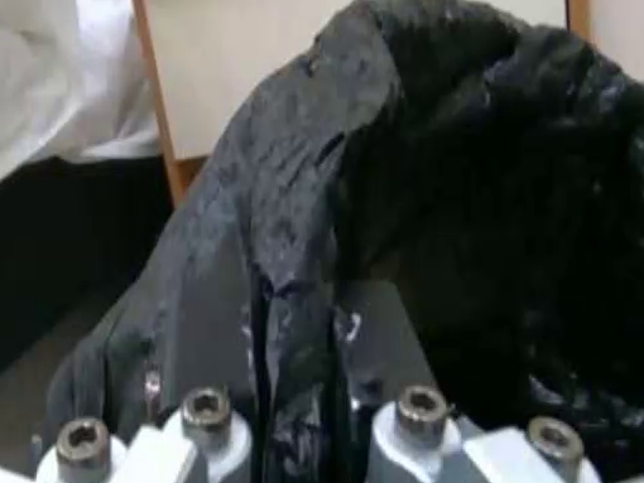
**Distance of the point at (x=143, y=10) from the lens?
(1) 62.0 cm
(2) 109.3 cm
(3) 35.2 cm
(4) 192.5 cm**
(1) 62.0 cm

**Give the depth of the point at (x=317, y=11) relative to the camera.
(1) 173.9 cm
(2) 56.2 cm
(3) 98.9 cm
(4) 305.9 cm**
(2) 56.2 cm

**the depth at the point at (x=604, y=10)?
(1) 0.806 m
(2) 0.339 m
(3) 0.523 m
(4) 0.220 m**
(1) 0.806 m

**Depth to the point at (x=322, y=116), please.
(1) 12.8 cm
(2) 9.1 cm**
(1) 12.8 cm

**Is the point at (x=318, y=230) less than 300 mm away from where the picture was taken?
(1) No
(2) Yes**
(2) Yes

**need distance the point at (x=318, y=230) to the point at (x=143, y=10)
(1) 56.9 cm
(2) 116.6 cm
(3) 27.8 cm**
(1) 56.9 cm

